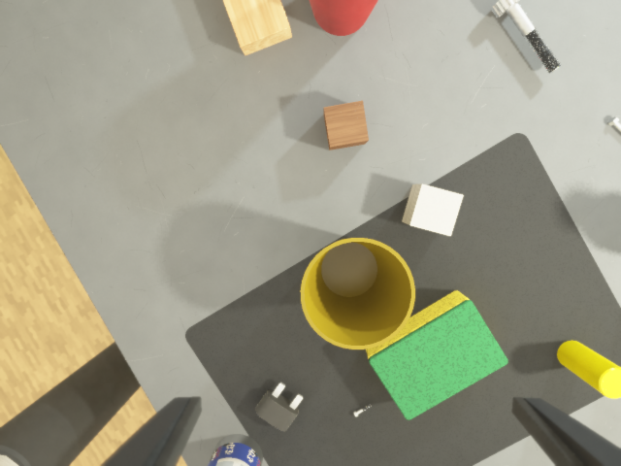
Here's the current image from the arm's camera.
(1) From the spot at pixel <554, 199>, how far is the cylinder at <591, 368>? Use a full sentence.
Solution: The distance of the spot at pixel <554, 199> from the cylinder at <591, 368> is about 0.159m.
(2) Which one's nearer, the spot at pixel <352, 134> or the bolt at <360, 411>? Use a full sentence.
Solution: Of the spot at pixel <352, 134> and the bolt at <360, 411>, the shallower in depth is the spot at pixel <352, 134>.
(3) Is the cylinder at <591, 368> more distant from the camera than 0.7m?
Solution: No.
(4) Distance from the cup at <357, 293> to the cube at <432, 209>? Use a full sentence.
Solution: A string stretched from the cube at <432, 209> to the cup at <357, 293> would measure 0.113m.
